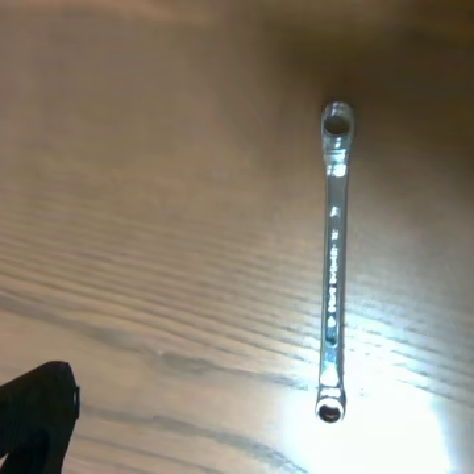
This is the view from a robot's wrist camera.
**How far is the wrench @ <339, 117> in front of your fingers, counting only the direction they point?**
I'd say 15.2 cm.

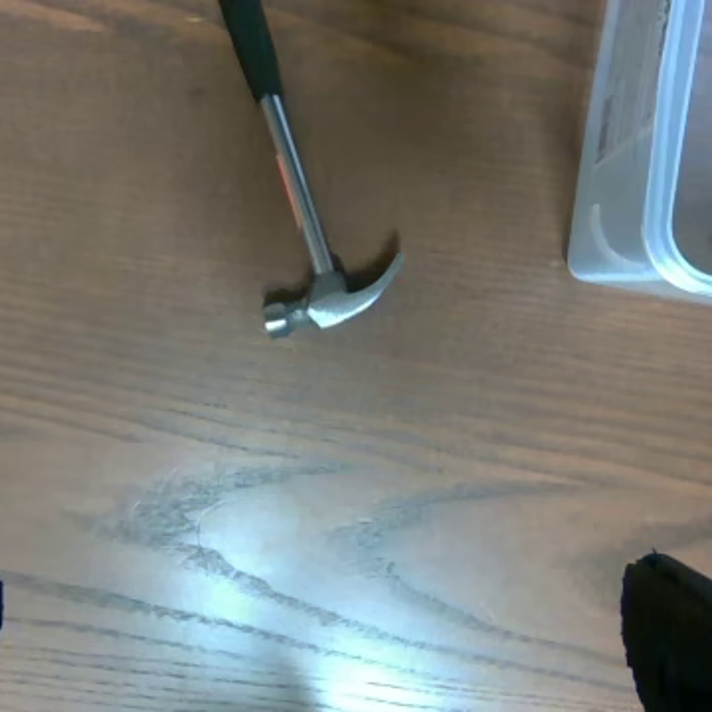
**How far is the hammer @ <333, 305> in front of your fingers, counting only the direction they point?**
I'd say 18.6 cm.

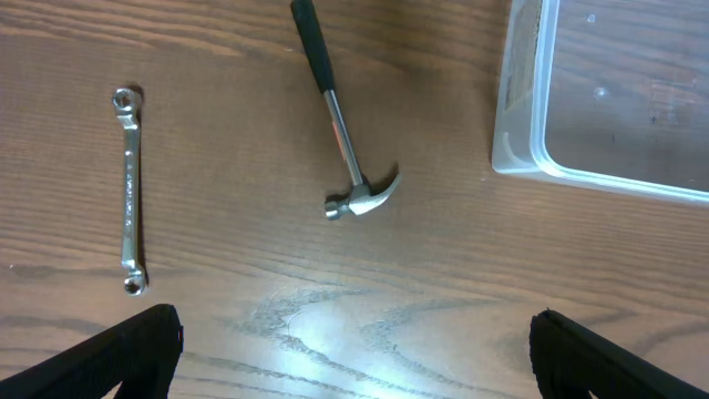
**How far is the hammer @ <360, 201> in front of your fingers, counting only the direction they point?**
I'd say 18.4 cm.

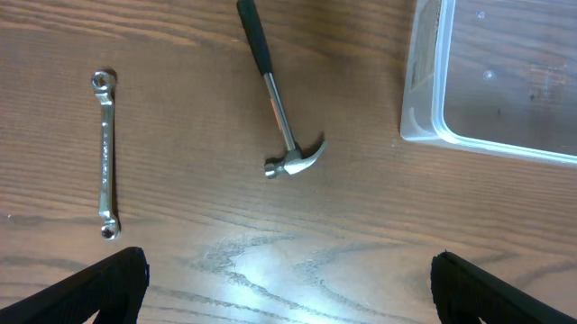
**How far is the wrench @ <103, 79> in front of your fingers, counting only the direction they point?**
I'd say 22.8 cm.

